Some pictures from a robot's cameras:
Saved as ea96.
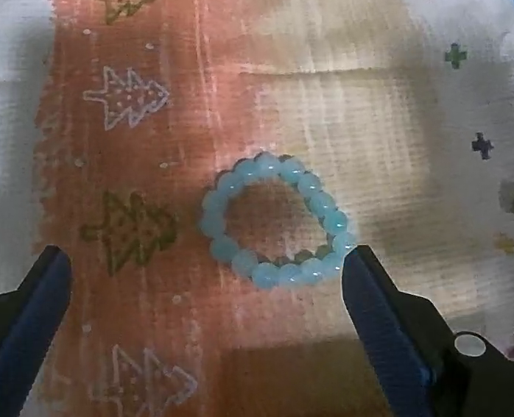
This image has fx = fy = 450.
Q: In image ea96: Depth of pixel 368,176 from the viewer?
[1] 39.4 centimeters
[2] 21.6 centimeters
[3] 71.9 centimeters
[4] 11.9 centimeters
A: 2
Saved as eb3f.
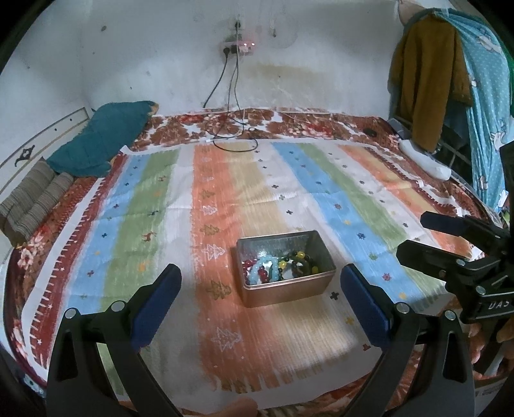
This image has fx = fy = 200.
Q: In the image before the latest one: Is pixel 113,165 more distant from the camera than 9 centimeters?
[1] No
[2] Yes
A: 2
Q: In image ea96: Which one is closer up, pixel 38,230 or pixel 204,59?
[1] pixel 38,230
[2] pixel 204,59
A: 1
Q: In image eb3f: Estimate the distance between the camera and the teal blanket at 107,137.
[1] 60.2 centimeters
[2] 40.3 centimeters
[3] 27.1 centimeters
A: 1
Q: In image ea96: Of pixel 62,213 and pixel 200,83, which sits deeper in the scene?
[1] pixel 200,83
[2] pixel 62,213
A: 1
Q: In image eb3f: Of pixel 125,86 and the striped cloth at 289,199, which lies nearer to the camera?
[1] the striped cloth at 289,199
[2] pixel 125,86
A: 1
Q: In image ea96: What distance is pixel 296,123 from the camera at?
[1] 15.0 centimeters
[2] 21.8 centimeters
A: 2
